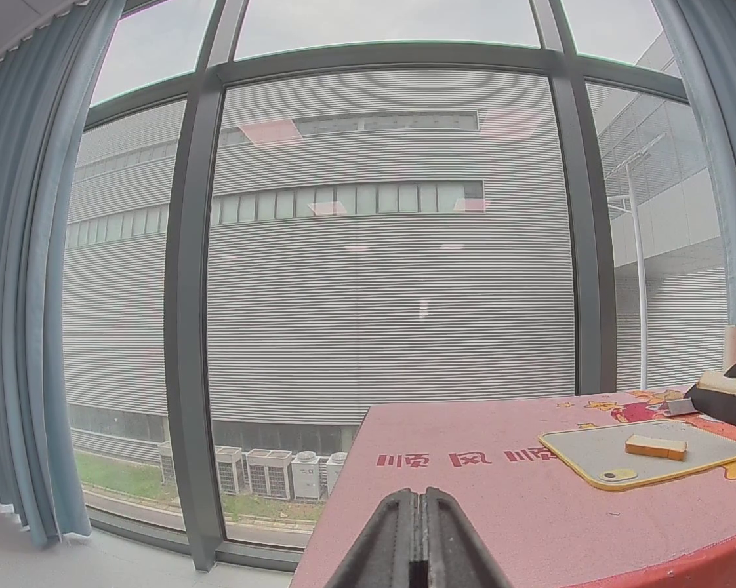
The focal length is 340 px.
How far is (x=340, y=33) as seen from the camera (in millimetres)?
1303

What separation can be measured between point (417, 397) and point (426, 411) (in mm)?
526

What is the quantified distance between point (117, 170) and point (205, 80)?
574 millimetres

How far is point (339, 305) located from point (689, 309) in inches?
51.98

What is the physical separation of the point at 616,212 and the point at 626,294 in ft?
0.964

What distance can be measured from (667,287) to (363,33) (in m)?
1.586

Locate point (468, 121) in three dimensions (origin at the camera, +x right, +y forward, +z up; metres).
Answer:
(0.374, 1.221, 0.675)

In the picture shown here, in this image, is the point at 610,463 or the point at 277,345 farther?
the point at 277,345

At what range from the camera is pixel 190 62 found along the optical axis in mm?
1364

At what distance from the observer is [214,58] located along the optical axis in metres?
1.272

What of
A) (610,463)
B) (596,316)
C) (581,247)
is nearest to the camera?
(610,463)

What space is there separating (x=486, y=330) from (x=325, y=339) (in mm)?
573

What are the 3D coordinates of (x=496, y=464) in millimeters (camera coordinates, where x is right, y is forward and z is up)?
(155, 368, -208)

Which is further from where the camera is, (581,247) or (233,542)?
(233,542)

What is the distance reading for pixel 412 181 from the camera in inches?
48.27

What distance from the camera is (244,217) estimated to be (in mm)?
1301

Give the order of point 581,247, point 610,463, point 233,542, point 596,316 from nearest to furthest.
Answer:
point 610,463, point 596,316, point 581,247, point 233,542

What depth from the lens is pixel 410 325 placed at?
1.184 m

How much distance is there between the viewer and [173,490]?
3.968 ft

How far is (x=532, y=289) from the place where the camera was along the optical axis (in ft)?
3.747

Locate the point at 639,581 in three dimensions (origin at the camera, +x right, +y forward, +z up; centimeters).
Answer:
(17.2, 13.2, -18.5)

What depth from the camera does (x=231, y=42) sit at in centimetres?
137.0

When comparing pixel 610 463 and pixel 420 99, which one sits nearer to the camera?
pixel 610 463
